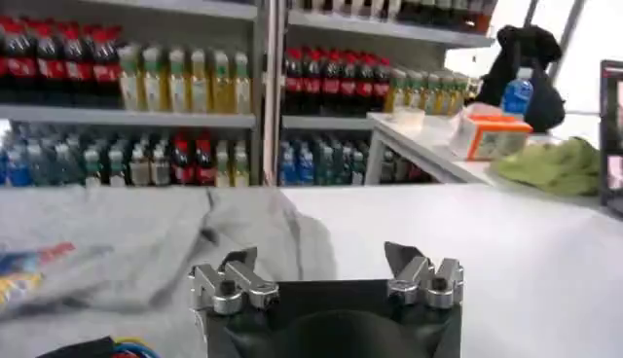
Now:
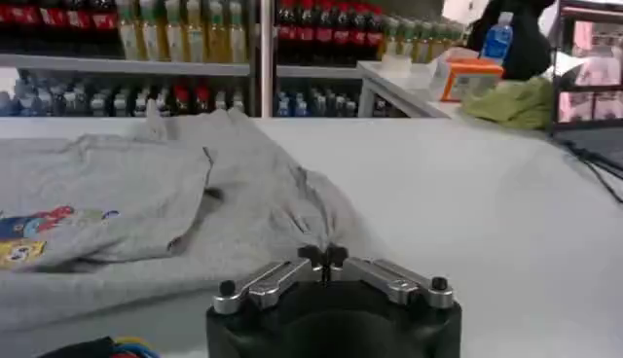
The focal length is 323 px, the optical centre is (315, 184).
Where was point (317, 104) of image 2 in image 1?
[323, 155]
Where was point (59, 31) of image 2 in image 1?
[58, 83]
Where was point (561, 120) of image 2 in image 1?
[612, 186]
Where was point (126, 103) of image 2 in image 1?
[122, 155]
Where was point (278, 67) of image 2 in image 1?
[284, 118]
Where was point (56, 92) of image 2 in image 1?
[48, 144]
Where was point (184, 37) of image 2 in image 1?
[187, 88]
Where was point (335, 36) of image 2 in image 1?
[342, 87]
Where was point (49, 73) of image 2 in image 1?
[44, 124]
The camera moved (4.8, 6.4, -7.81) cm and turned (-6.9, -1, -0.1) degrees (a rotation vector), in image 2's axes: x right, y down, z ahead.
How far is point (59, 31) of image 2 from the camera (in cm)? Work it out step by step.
Match in image 1: (58, 83)
Lens distortion: small
Without the rotation = (58, 83) rotated by (6.9, 1, 0.1) degrees = (56, 40)
Disparity in y = 40 − 31 = 9 px, too small to triangulate
Estimated depth ≈ 104.2 cm
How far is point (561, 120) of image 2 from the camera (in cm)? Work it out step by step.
Match in image 1: (612, 186)
Lens distortion: small
Without the rotation = (612, 186) rotated by (6.9, 1, 0.1) degrees = (625, 147)
Disparity in x = 625 − 561 = 64 px
Pixels from centre = 625 − 315 = 310 px
Depth = (focal length × move right − pixels from centre × move ahead) ÷ disparity = (323 × 4.8 − 310 × (-7.81)) ÷ 64 = (1550.4 − (-2421.1)) ÷ 64 = 3971.5 ÷ 64 = 62.1 cm
